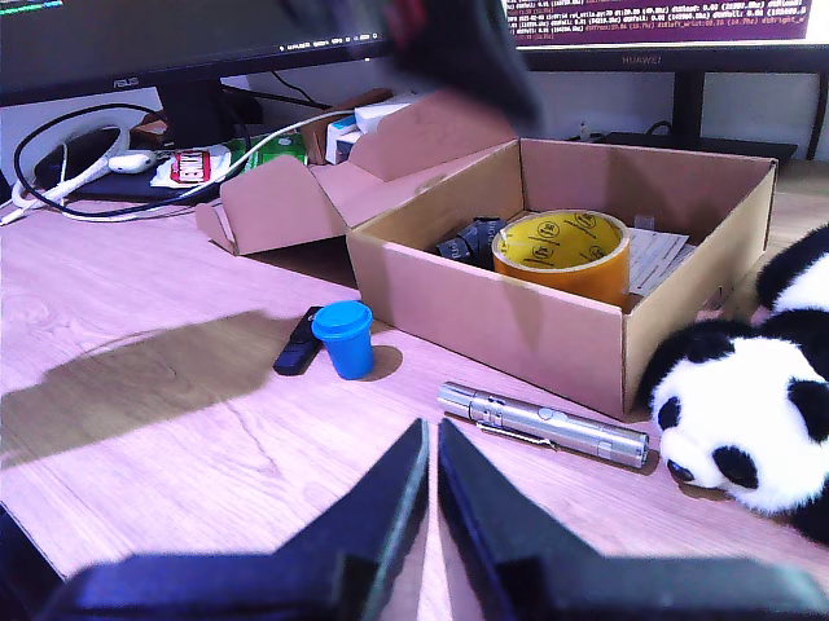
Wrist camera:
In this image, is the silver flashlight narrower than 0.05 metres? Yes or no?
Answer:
yes
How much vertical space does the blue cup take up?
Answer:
0.042 metres
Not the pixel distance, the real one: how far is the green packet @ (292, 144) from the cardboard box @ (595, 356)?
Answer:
0.565 metres
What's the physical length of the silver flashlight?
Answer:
0.111 metres
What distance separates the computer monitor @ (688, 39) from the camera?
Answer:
0.440 metres
